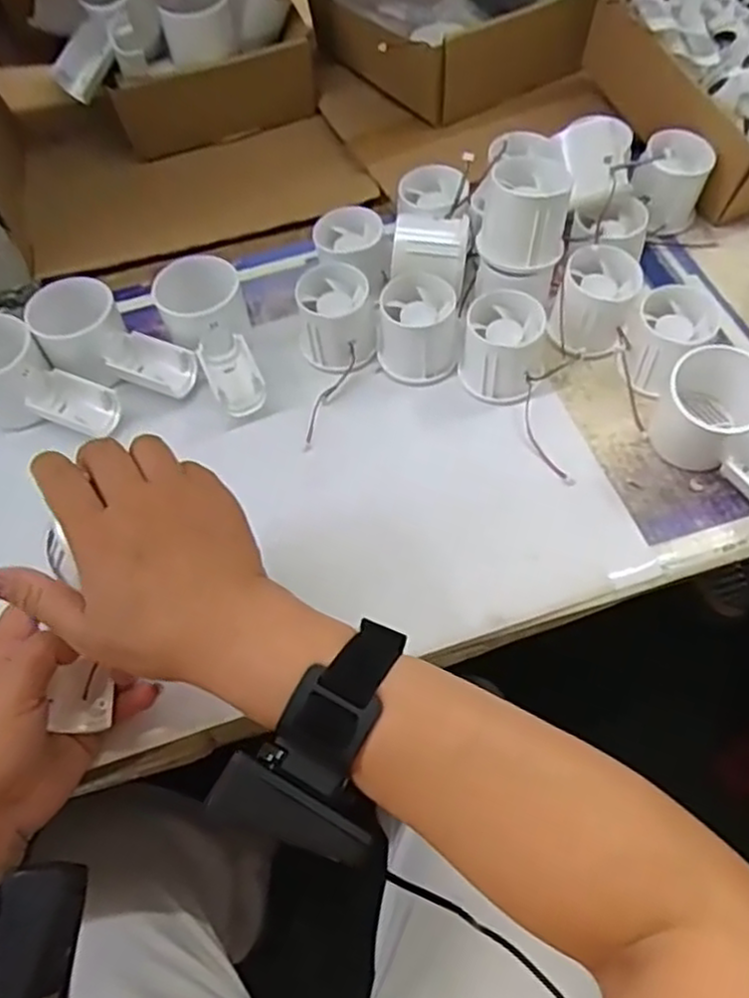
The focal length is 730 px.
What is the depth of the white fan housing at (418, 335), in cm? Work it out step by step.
Edge pixels: (418, 272), (418, 385)
Actual size ≈ 7.9 cm
Apparent size = 385 − 272 = 113 px
Distance = focal length × actual size / apparent size = 730 × 7.9 / 113 = 51.0 cm
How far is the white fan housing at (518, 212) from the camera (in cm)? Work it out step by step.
Edge pixels: (524, 154), (524, 271)
Actual size ≈ 7.7 cm
Apparent size = 271 − 154 = 117 px
Distance = focal length × actual size / apparent size = 730 × 7.7 / 117 = 48.0 cm
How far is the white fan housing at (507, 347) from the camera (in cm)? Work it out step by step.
Edge pixels: (502, 289), (502, 405)
Actual size ≈ 7.8 cm
Apparent size = 405 − 289 = 116 px
Distance = focal length × actual size / apparent size = 730 × 7.8 / 116 = 49.1 cm
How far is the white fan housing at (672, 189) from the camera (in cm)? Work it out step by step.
Edge pixels: (693, 132), (649, 233)
Actual size ≈ 8.3 cm
Apparent size = √((693 − 649)² + (233 − 132)²) = 110 px
Distance = focal length × actual size / apparent size = 730 × 8.3 / 110 = 55.1 cm
